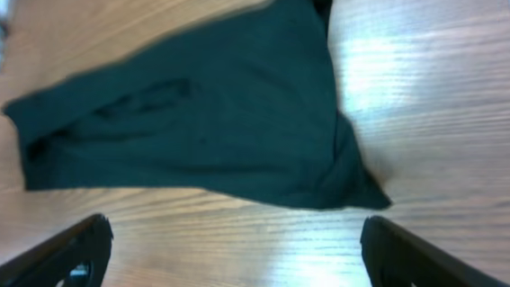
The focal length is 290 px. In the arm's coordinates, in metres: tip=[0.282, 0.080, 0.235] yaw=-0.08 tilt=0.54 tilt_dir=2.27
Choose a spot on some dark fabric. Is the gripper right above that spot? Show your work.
Dark fabric: at (209, 115)
Going straight down, the gripper lands at: (322, 145)
Error right in the image ≈ -0.141 m
Error up in the image ≈ 0.030 m
Image right, in the arm's axes = (cos(yaw), sin(yaw)) = (cos(-0.08), sin(-0.08)) = (0.997, -0.080)
Image up, in the arm's axes = (-sin(yaw), cos(yaw)) = (0.080, 0.997)
Move = error right · image right + error up · image up = -0.141 · (0.997, -0.080) + 0.030 · (0.080, 0.997) = (-0.138, 0.041) m
New position = tip + move = (0.282, 0.080) + (-0.138, 0.041) = (0.144, 0.121) m
Length of the move = √((-0.138)² + 0.041²) = 0.144 m
Lined up (within 0.02 m)? 0.144 ≥ 0.02, so no
